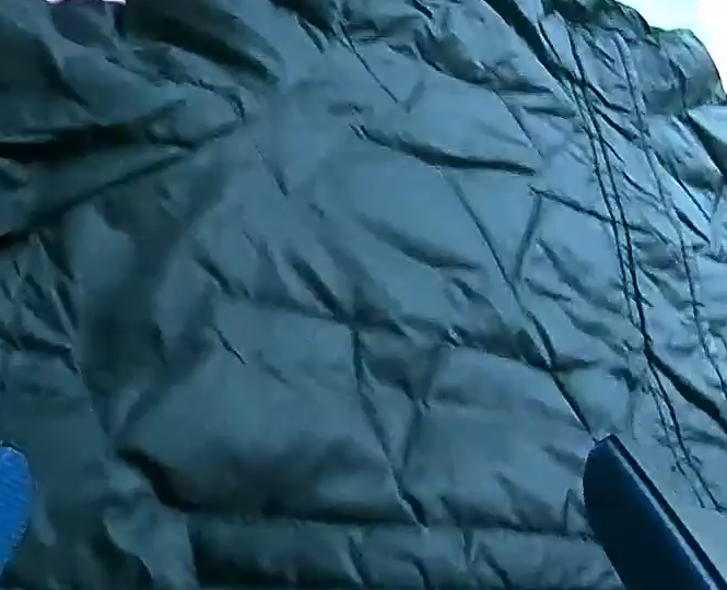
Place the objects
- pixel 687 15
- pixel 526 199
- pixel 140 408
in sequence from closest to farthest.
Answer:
pixel 140 408
pixel 526 199
pixel 687 15

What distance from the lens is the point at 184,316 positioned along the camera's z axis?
18.2cm

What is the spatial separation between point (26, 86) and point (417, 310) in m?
0.15

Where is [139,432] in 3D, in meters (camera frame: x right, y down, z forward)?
(-0.054, 0.034, 0.157)

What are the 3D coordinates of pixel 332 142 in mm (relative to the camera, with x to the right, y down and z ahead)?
(-11, -58, 252)

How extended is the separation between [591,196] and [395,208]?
12.0 cm

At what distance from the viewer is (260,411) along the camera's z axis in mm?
169

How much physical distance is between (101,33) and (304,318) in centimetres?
16.1

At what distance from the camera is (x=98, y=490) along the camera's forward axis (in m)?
0.14

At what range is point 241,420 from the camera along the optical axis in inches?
6.52

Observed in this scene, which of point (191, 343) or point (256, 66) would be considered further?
point (256, 66)

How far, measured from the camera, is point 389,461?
0.17 metres

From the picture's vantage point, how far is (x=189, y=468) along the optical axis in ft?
0.51

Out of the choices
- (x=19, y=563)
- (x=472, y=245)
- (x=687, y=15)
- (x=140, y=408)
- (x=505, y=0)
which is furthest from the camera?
(x=687, y=15)

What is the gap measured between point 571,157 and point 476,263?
0.12 meters

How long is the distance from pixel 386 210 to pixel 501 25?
0.17m

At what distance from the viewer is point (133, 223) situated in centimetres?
19.8

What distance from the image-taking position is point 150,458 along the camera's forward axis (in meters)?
0.15

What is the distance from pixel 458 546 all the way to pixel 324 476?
1.46 inches

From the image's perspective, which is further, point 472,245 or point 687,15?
point 687,15

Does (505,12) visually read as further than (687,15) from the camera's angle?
No

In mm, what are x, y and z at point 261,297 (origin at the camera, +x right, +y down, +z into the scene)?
(-29, 1, 195)

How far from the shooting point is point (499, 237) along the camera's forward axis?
260 mm
